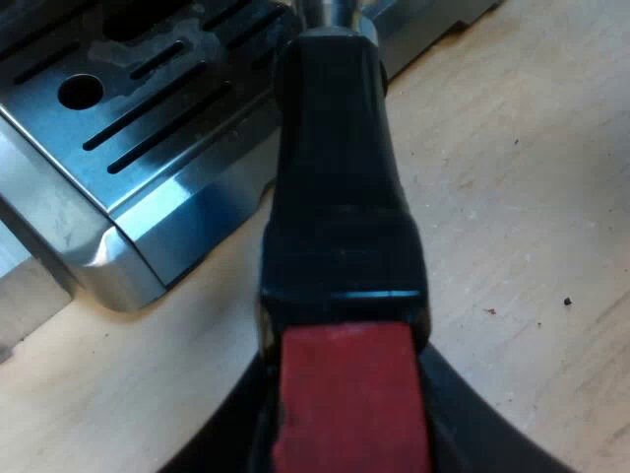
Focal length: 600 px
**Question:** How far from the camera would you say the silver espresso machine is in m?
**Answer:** about 0.252 m

